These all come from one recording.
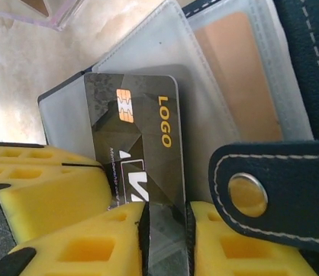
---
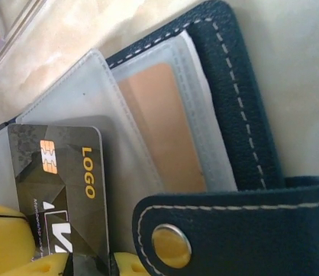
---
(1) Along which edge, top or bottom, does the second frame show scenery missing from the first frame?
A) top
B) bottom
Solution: A
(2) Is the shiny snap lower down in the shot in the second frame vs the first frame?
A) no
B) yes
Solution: B
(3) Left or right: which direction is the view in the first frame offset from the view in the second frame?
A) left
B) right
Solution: A
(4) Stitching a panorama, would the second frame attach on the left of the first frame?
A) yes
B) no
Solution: B
